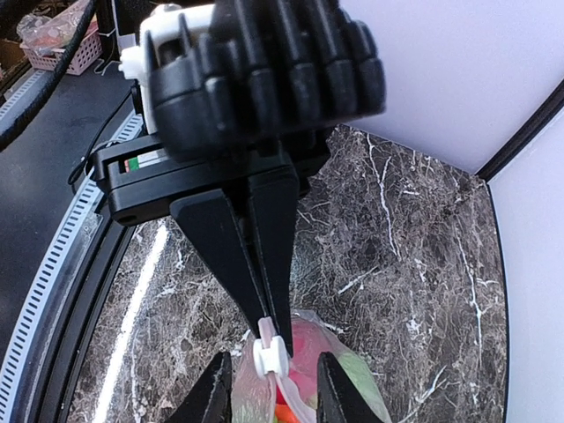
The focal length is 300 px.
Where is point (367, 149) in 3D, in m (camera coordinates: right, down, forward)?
(0.194, -0.131, 0.599)

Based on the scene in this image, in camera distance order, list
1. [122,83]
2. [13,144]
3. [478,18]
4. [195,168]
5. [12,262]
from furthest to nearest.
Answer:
[122,83] > [13,144] > [478,18] > [12,262] > [195,168]

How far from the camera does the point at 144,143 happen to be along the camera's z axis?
10.3 centimetres

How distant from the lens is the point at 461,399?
36.9 cm

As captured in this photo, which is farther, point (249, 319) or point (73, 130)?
point (73, 130)

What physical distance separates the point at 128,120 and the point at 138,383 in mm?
462

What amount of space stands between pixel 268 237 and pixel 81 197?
1.473ft

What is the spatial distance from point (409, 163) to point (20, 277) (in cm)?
75.9

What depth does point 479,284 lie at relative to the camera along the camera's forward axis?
1.596ft

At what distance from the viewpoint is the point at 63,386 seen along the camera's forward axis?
0.291 metres

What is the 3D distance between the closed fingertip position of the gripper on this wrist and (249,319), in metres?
0.022

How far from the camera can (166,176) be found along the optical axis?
0.100 metres

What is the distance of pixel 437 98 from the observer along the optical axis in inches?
21.77

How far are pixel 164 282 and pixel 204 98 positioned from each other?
40.5 centimetres

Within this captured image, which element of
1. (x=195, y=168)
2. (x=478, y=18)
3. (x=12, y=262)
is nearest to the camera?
(x=195, y=168)

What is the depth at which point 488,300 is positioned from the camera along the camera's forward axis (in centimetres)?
47.1

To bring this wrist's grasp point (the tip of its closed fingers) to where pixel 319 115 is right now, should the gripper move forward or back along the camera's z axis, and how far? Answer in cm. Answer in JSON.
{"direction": "back", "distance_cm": 5.7}

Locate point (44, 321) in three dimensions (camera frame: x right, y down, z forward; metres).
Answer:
(-0.325, 0.154, 0.323)

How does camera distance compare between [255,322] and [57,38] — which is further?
[57,38]

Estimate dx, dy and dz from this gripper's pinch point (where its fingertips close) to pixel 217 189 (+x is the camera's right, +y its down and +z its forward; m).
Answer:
(-0.020, -0.060, 0.009)

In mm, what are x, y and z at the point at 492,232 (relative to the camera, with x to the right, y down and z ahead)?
(494, 45, 559)

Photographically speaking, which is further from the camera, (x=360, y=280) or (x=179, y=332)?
(x=360, y=280)

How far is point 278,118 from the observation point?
3.5cm

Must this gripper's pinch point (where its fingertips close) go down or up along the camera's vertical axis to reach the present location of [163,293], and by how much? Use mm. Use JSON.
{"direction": "down", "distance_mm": 60}

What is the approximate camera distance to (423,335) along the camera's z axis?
0.419 meters

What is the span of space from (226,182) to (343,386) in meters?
0.075

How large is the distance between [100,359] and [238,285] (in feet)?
1.147
